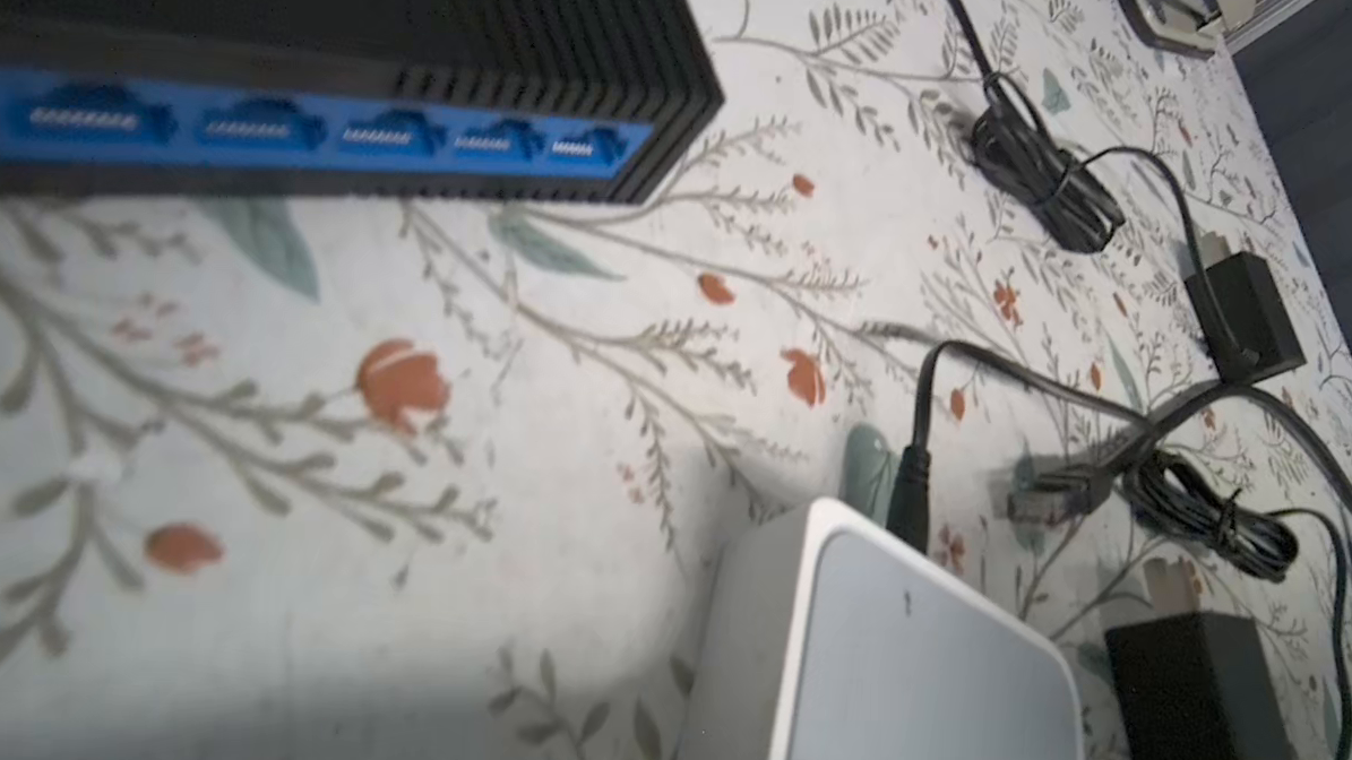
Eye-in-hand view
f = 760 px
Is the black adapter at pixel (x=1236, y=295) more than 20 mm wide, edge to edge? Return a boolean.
True
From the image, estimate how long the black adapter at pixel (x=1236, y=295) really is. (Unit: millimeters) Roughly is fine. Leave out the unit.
52
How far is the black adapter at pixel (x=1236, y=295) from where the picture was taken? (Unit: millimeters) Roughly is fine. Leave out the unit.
330
